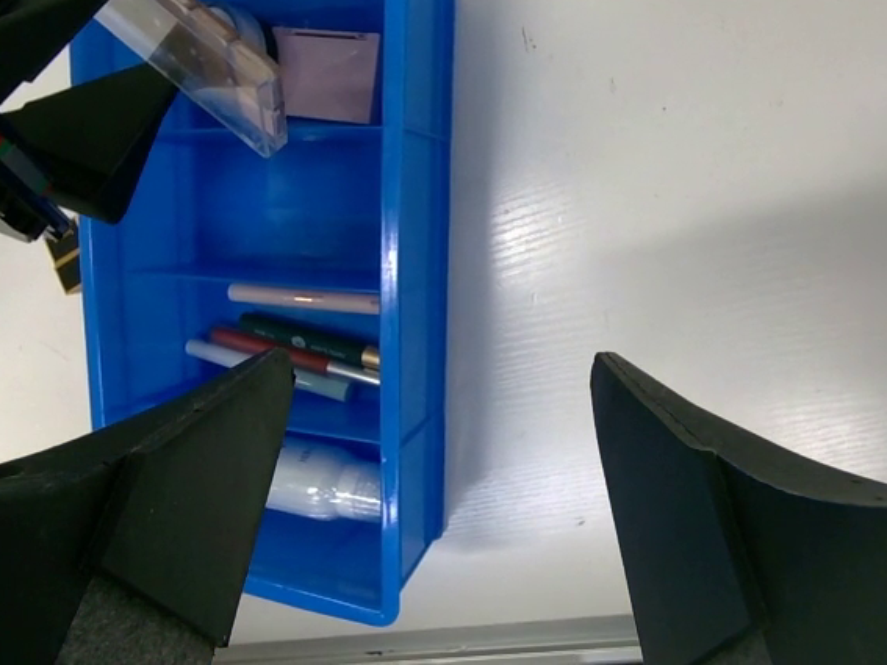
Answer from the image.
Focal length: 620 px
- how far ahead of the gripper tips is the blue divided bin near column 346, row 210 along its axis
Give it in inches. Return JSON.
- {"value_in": 7.7}
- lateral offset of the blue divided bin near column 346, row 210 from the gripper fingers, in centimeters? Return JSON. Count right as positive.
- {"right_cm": -6.7}
